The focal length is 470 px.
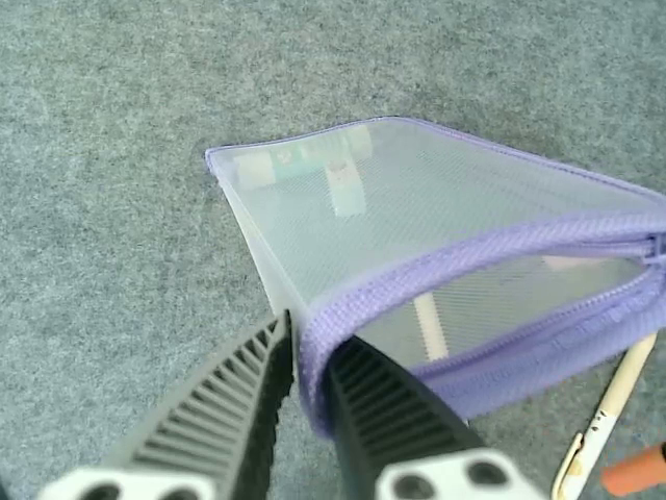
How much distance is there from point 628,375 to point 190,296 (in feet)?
0.886

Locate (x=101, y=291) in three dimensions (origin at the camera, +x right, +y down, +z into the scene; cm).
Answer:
(-13.6, 2.3, 28.0)

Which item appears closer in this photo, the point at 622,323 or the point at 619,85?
the point at 622,323

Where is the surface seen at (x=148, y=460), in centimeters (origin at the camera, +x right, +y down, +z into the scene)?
(-3.2, 3.6, 8.2)

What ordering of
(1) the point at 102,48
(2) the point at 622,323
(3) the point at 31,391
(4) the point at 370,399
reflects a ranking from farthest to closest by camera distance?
(1) the point at 102,48 → (3) the point at 31,391 → (2) the point at 622,323 → (4) the point at 370,399

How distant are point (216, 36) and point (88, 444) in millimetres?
258

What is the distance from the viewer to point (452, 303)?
10.60 inches

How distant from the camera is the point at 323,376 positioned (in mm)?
116

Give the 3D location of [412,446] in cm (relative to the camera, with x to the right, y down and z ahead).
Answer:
(1.5, 3.5, 8.5)

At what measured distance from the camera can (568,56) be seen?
12.51 inches

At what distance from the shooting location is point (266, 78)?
0.302 meters

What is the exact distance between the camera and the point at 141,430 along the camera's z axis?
0.292 feet

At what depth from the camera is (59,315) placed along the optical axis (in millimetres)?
277

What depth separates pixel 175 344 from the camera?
0.916 feet

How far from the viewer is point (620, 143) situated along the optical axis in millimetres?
313

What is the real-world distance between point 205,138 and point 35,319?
0.146 metres

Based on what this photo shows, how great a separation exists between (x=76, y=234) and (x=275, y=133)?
134mm

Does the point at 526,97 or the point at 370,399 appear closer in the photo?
the point at 370,399

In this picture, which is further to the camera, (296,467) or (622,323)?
(296,467)

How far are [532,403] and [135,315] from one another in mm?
246

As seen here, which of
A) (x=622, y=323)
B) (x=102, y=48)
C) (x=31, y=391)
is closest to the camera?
(x=622, y=323)

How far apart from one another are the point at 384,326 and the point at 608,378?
0.498 feet

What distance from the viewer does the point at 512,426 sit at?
287mm
